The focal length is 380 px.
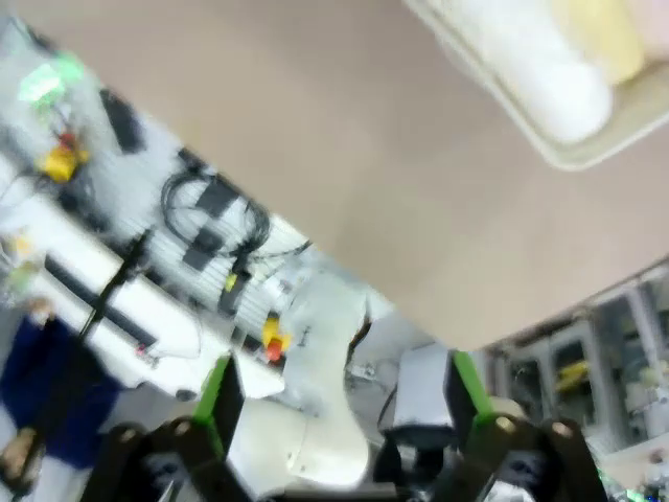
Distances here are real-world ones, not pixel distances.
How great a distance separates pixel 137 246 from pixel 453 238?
0.559 meters

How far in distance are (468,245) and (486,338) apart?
217 millimetres

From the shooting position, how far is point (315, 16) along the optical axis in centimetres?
32.4

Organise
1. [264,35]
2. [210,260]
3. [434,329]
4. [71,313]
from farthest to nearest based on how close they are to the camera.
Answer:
[71,313] → [210,260] → [434,329] → [264,35]

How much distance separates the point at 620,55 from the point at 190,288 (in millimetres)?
948

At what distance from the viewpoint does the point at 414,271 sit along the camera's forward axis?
1.774 ft

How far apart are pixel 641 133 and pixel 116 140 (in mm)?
795

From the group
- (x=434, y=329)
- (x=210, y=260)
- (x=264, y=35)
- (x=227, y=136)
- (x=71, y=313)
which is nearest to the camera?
(x=264, y=35)

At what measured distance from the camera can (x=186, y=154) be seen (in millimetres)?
634

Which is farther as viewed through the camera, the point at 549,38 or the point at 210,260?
the point at 210,260

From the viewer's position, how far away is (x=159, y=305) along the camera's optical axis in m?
0.905

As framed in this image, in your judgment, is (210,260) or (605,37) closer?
(605,37)

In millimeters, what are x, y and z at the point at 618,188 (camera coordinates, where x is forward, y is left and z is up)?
(375, -344, 87)

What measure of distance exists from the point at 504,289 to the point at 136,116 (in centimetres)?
69.9

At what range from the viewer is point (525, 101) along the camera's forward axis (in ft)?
0.805

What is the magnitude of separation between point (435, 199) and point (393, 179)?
0.057 m

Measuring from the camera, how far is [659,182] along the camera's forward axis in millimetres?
351

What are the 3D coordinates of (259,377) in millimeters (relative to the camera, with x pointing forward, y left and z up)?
(853, 188, -277)

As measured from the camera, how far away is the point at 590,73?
21.5cm

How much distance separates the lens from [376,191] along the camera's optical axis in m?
0.460

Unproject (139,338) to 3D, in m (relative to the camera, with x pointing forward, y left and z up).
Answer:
(1.041, 0.614, -0.243)

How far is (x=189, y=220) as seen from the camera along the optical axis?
0.756 m

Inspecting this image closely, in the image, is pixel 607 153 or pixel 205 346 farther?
pixel 205 346
